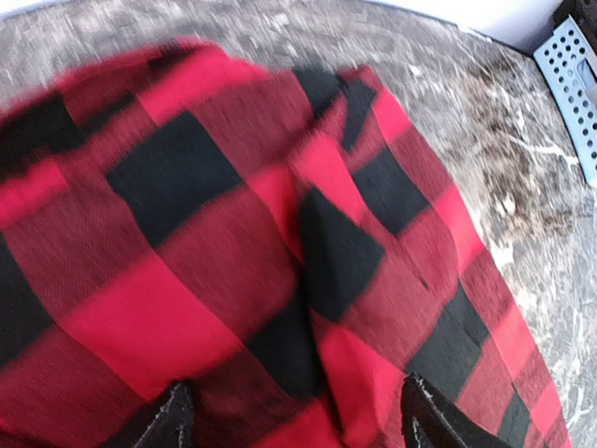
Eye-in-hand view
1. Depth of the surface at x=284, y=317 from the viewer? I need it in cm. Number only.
10
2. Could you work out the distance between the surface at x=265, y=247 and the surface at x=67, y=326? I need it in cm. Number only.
7
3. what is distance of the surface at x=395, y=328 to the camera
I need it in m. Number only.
0.11
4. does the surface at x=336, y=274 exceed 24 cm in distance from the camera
No
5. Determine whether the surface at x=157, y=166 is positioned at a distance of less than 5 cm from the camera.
No
